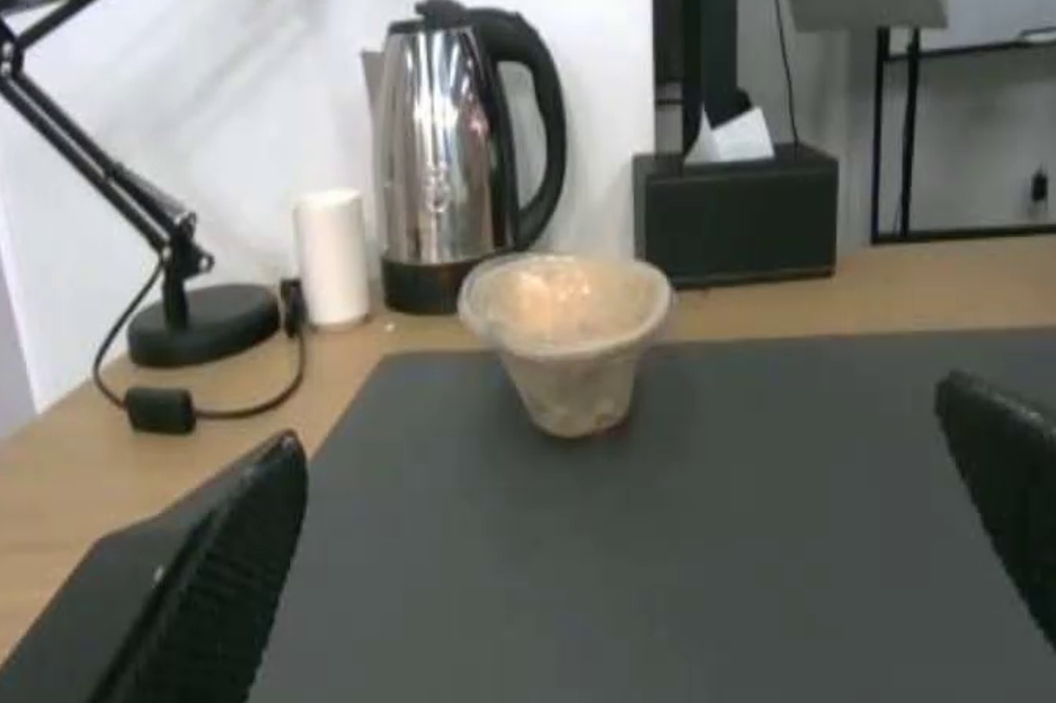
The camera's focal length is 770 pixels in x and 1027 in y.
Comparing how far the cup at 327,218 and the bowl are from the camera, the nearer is the bowl.
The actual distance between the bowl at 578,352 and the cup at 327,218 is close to 37.7 cm.
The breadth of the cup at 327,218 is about 6.4 cm.
